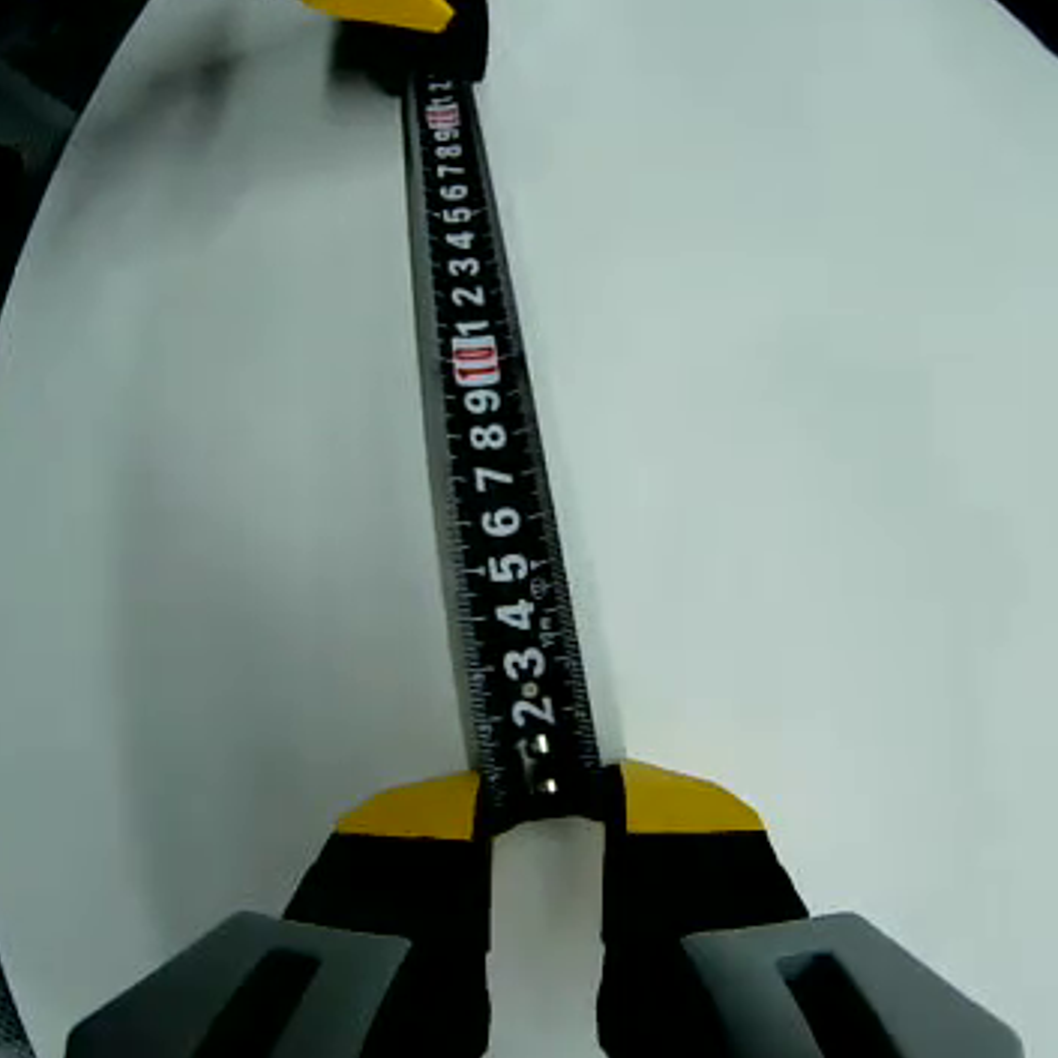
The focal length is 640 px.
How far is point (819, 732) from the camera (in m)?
0.123
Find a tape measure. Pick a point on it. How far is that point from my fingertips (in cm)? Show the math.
Where the fingertips would meet: pixel (567, 745), depth ≈ 12.5 cm
Tape measure: pixel (526, 693), depth ≈ 11.0 cm
Ahead = object depth - fingertip depth = 11.0 - 12.5 = -1.5 cm
Right of the fingertips ≈ -0.8 cm
Down from the fingertips ≈ -1.9 cm
Total distance = √(ahead² + right² + down²) = √((-1.5)² + (-0.8)² + (-1.9)²) = 2.5 cm
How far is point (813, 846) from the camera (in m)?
0.113
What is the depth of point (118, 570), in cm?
14.2
